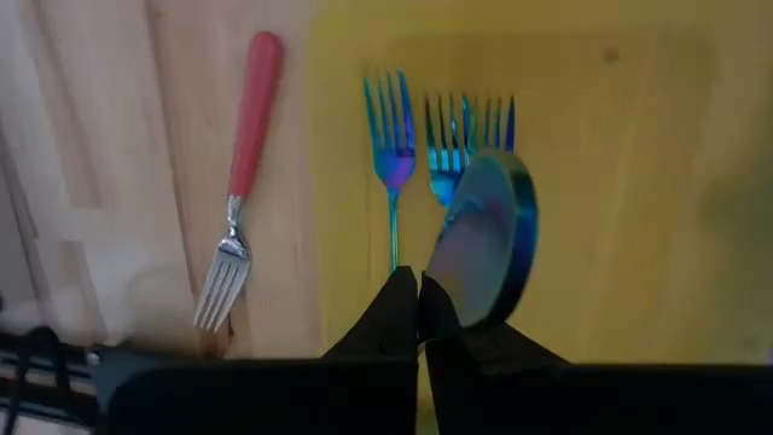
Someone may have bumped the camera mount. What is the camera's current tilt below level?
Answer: about 69 deg
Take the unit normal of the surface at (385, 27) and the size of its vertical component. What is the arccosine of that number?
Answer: about 1 deg
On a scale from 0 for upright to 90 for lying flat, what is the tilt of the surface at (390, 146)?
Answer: about 80 deg
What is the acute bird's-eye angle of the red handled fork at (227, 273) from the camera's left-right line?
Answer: about 70 deg
